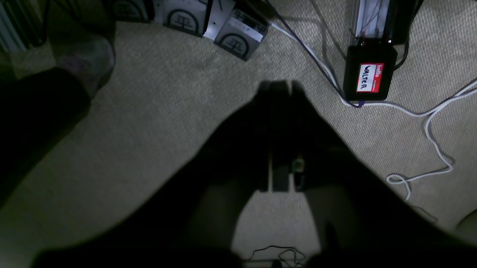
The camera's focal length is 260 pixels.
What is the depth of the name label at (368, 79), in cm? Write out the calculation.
Actual size ~ 7.0 cm
Edge pixels: (366, 92), (373, 63)
Size in the image = sqrt((373 - 366)**2 + (92 - 63)**2) = 30 px
Distance = focal length * actual size / size in the image = 260 * 7.0 / 30 = 60.7 cm
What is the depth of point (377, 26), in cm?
55.2
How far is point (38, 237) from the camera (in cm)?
131.2
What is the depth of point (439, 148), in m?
0.849
